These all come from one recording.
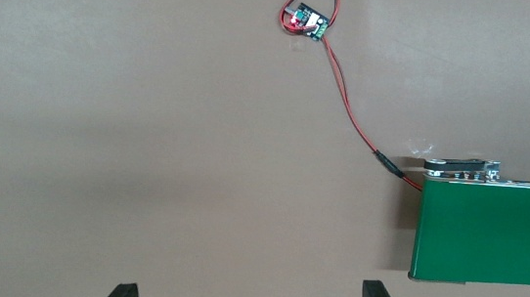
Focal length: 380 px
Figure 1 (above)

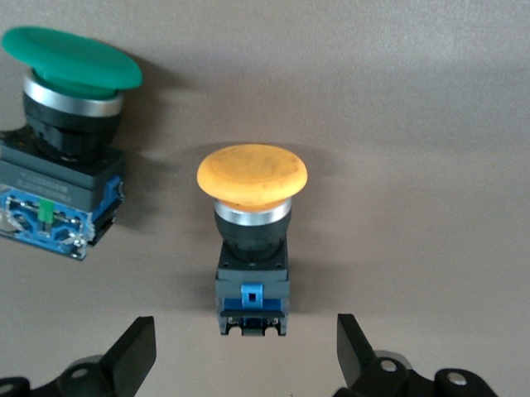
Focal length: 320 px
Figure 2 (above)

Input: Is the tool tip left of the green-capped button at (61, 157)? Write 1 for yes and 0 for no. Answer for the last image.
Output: 0
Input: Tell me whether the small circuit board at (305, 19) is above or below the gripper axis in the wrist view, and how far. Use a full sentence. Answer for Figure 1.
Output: Aligning the fingers with the small circuit board at (305, 19), as seen in the wrist camera, takes a vertical move of 21.0 centimetres up.
